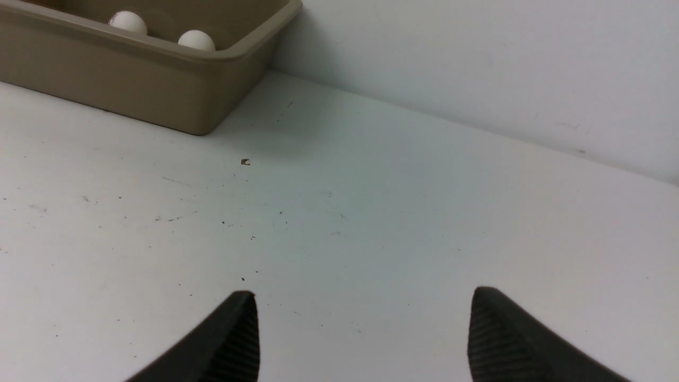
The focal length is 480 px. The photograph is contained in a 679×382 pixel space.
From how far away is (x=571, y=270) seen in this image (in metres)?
0.41

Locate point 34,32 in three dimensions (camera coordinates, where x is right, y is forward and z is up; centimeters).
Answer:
(-25.4, 38.8, 13.5)

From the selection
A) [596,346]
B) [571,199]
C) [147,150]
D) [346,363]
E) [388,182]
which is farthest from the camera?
[571,199]

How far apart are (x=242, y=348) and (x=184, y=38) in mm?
505

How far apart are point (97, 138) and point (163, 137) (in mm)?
52

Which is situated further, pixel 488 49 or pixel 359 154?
pixel 488 49

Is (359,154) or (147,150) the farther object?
(359,154)

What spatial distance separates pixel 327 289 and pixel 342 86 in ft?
1.12

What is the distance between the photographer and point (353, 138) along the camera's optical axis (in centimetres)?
50.3

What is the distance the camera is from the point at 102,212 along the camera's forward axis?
34.2 centimetres

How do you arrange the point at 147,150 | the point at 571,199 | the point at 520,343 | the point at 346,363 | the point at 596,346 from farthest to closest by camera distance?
the point at 571,199 > the point at 147,150 > the point at 596,346 > the point at 346,363 > the point at 520,343

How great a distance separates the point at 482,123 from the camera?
0.59 m

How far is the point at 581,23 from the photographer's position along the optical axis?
0.51 m

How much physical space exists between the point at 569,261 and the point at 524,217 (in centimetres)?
5.8

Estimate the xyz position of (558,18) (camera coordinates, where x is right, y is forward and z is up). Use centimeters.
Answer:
(22.0, 51.1, 19.1)

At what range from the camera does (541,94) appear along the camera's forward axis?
22.00 inches

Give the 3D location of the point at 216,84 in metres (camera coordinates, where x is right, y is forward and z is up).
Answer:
(-0.109, 0.395, 0.094)

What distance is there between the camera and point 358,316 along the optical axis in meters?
0.32

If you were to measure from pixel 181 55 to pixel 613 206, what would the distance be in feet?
1.45

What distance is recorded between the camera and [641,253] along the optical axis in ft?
1.47

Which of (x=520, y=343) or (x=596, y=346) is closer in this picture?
(x=520, y=343)

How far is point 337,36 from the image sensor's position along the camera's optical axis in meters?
0.57

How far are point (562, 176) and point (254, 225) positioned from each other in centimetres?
35.2
